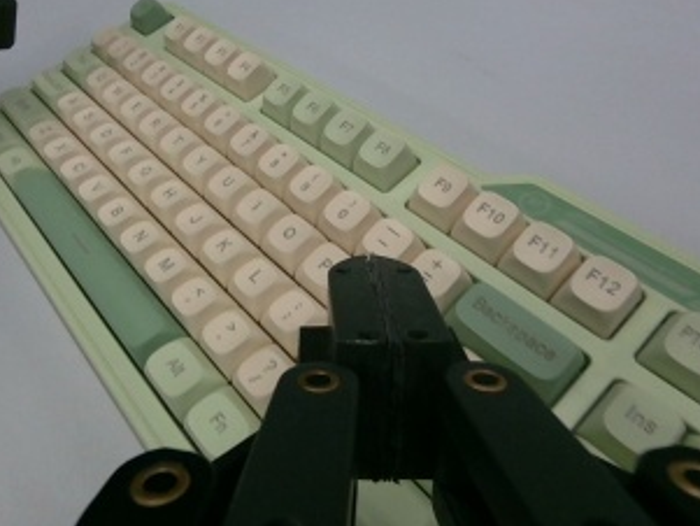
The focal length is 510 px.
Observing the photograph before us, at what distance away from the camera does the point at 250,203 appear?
183 millimetres

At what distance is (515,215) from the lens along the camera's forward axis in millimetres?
157

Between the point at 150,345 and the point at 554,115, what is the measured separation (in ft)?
0.666

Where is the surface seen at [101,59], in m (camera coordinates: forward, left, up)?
(0.257, 0.130, 0.106)

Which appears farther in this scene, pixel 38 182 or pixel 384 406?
pixel 38 182

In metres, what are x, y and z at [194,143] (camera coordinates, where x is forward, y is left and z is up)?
(0.207, 0.065, 0.050)

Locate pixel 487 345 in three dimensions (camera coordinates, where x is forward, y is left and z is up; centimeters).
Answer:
(14.1, -3.7, -2.3)

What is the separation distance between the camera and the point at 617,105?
0.240m

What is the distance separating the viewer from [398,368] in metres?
0.078

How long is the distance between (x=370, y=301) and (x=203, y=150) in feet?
0.454

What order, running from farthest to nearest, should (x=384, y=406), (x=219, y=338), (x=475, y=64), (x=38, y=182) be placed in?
(x=475, y=64)
(x=38, y=182)
(x=219, y=338)
(x=384, y=406)

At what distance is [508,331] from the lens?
14.0cm

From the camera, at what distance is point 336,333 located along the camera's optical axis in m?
0.080

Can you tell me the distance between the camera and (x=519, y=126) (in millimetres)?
239

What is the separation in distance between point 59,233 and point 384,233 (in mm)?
126

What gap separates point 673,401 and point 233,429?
0.114 m

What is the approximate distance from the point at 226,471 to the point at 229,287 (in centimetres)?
11.0

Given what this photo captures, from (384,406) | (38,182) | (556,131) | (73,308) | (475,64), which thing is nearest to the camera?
(384,406)

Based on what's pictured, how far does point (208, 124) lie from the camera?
21.0 centimetres

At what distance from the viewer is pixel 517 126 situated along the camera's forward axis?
239 millimetres

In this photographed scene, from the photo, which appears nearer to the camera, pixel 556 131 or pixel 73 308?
pixel 73 308

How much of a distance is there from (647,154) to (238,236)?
6.89 inches

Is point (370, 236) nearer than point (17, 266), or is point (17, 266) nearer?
point (370, 236)
